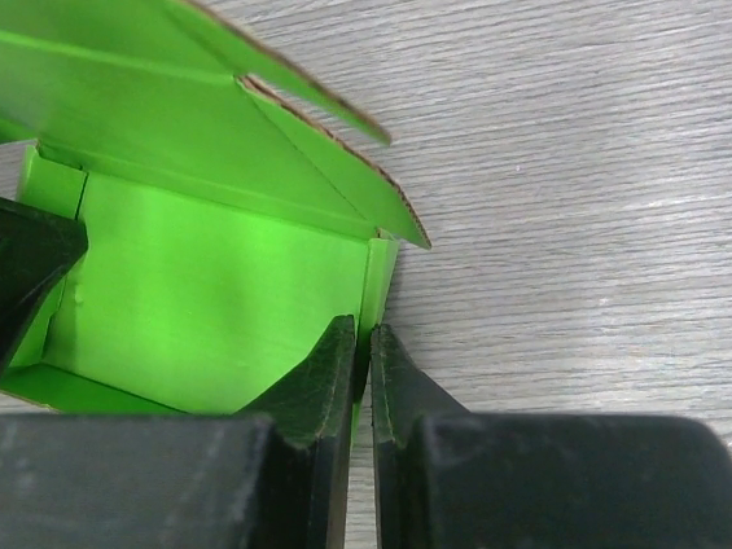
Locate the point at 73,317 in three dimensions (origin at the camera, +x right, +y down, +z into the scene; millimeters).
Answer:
(-105, 16, 181)

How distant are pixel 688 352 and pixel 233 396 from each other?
14.5cm

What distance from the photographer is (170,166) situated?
0.464ft

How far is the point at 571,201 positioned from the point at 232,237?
0.109 meters

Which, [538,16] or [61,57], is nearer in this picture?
[61,57]

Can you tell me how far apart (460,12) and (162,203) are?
11.9 cm

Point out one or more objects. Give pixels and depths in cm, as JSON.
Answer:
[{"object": "box", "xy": [215, 289], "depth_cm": 17.0}]

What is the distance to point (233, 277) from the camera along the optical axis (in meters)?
0.168

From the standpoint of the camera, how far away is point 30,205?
0.556 ft

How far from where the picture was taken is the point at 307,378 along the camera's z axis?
0.099m

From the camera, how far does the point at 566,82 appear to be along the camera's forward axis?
0.159 m

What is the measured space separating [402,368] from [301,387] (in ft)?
0.075

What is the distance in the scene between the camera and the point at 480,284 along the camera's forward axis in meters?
0.162

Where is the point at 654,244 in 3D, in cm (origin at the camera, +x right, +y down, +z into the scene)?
(8.8, -0.9, 15.2)

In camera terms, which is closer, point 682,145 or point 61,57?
point 61,57

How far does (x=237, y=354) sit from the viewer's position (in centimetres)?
17.1

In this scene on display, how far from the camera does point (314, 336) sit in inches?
6.48
